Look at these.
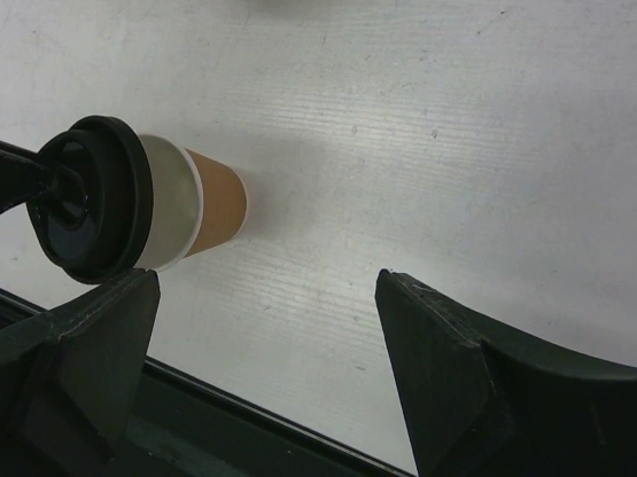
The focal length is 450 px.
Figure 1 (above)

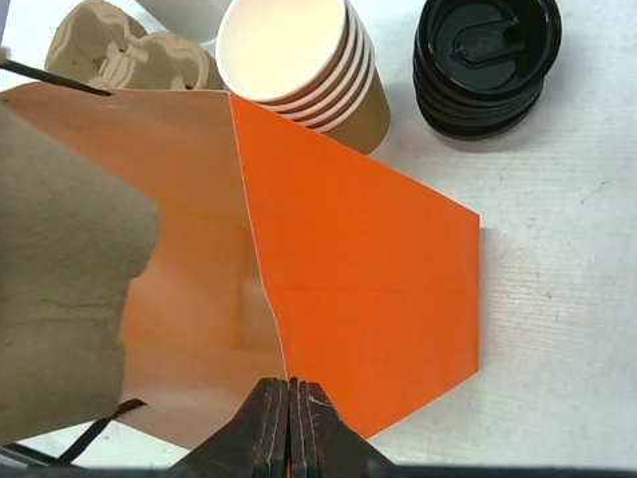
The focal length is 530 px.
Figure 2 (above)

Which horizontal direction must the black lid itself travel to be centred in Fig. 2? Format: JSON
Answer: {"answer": "left"}
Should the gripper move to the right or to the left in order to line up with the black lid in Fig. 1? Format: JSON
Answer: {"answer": "left"}
